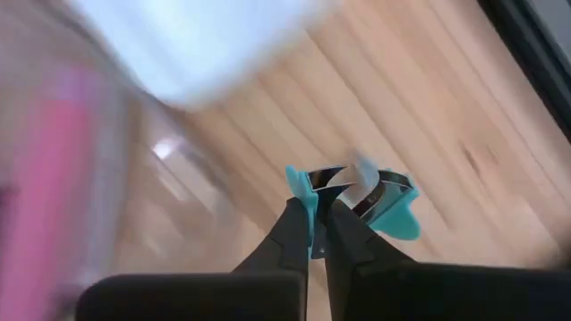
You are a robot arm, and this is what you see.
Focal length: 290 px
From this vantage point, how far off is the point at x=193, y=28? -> The camera is 224 millimetres from the point at x=193, y=28.
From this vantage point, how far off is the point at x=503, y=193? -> The camera is 264 millimetres from the point at x=503, y=193.
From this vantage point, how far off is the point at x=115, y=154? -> The camera is 230 millimetres from the point at x=115, y=154.
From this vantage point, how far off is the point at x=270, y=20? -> The camera is 227 millimetres from the point at x=270, y=20.
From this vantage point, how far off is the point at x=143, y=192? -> The camera is 236 millimetres from the point at x=143, y=192.
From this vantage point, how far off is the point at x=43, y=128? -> The camera is 166 millimetres from the point at x=43, y=128.
